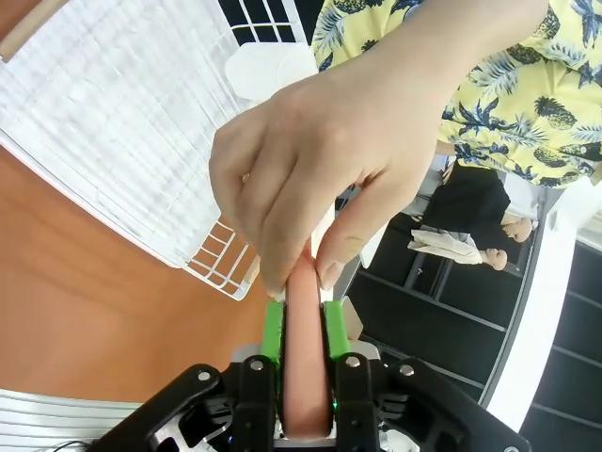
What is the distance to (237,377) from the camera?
0.11 m

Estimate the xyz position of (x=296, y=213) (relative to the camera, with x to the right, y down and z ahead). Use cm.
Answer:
(-0.2, -0.9, 16.8)

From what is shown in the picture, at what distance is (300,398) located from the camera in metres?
0.10

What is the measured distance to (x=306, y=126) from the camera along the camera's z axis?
0.16 m

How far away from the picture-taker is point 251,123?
0.18m

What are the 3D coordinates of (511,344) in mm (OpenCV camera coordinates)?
(2858, 1526, 3827)

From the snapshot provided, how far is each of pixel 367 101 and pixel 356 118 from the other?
0.01 m

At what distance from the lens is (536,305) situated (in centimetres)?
392.8

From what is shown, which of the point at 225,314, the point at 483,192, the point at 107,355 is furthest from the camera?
the point at 483,192

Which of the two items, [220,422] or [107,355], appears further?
[107,355]

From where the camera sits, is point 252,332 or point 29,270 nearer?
point 29,270

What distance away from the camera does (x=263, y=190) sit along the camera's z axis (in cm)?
17.6

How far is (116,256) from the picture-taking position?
0.41 metres

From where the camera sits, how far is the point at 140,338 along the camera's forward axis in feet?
1.64

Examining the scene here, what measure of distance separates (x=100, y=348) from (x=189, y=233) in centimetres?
23.3

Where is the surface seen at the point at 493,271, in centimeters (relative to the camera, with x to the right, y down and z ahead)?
(274.3, 57.2, 429.2)

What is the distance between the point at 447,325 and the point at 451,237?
2336 mm

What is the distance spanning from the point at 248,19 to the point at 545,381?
18.071 feet

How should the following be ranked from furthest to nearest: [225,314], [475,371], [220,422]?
[475,371], [225,314], [220,422]

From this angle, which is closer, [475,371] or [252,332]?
[252,332]

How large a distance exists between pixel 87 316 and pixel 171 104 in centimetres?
30.8

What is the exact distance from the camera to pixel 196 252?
1.826 feet

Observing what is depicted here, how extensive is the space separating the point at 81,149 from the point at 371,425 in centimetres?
38.0
